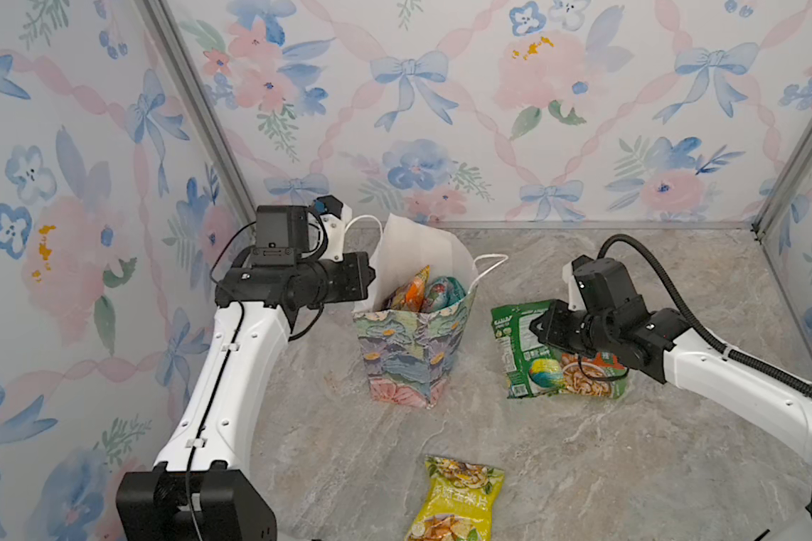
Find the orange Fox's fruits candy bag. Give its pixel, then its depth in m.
(411, 296), 0.886 m
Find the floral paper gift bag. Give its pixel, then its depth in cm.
(412, 357), 83.9 cm
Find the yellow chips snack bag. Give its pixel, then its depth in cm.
(455, 512), 80.1 cm
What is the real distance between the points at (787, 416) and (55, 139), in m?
0.892
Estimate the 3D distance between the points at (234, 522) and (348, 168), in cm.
85.9
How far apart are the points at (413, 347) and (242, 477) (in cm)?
41.3
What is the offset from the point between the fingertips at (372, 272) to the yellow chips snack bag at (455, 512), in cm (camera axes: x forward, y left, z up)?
-2.2, -13.0, -36.3
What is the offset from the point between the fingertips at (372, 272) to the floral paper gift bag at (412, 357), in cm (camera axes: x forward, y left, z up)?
1.6, -6.1, -13.5
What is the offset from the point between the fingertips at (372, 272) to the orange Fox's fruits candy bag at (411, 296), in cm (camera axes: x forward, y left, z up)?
6.3, -5.3, -3.8
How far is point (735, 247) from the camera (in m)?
1.204
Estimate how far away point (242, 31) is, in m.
0.919
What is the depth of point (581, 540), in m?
0.814
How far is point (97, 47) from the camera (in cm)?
76.8
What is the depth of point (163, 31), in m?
0.881
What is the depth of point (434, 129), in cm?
107.6
